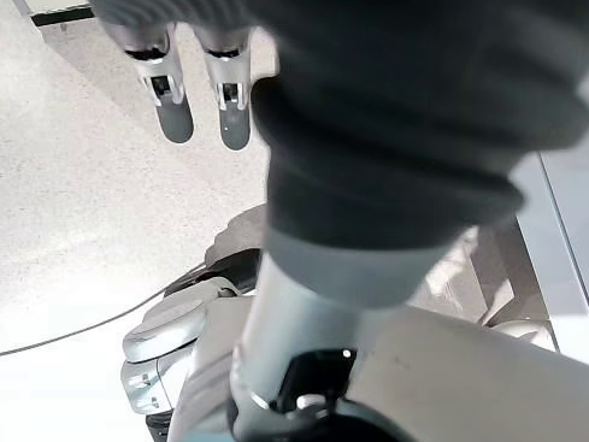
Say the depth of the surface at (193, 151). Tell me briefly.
From the lens, the surface at (193, 151) is about 26.9 in away.
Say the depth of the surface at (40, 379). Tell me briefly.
From the lens, the surface at (40, 379) is about 21.6 in away.
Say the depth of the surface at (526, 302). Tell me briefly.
From the lens, the surface at (526, 302) is about 31.5 in away.
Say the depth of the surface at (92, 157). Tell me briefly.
From the lens, the surface at (92, 157) is about 24.5 in away.
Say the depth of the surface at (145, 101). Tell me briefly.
From the lens, the surface at (145, 101) is about 26.3 in away.
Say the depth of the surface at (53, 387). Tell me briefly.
From the lens, the surface at (53, 387) is about 21.8 in away.
